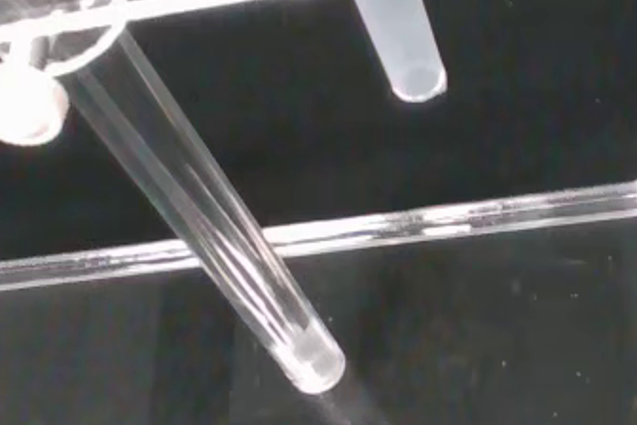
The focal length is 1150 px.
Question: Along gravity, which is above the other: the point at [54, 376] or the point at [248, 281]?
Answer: The point at [248, 281]

